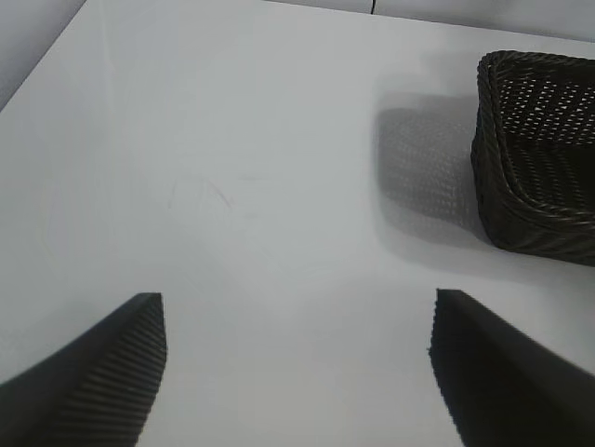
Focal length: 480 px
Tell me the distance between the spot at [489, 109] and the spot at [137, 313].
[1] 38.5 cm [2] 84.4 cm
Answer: [1] 38.5 cm
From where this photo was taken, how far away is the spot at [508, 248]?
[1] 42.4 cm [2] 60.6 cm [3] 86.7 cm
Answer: [1] 42.4 cm
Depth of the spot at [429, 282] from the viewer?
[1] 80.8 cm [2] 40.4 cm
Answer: [2] 40.4 cm
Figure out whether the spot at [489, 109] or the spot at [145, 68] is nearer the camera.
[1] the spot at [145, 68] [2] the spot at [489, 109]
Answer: [2] the spot at [489, 109]
